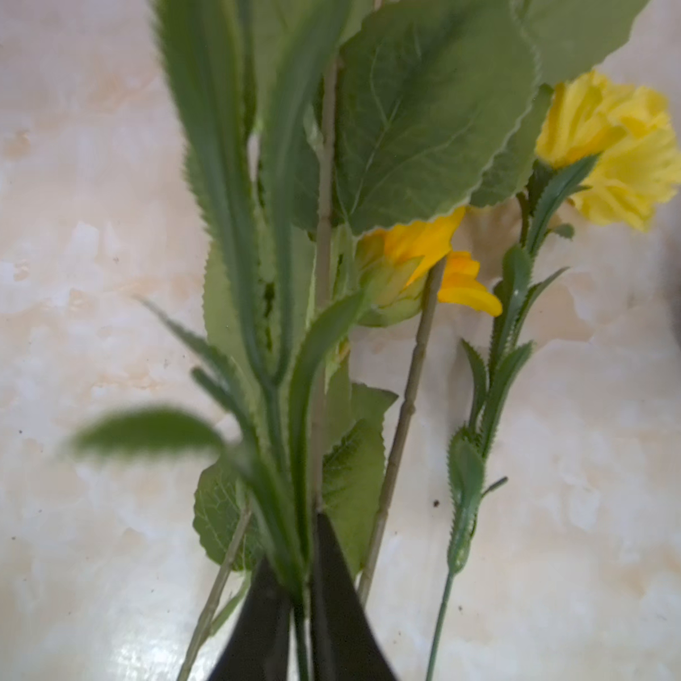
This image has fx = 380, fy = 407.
In a sideways sweep starting at the far left edge of the camera view, does the gripper line up with the yellow pompom flower at (609, 119) after or before its current spot? Format: JSON
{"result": "after"}
Facing the same way as the lens, would the yellow pompom flower at (609, 119) be off to your left or right? Format: JSON
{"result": "right"}
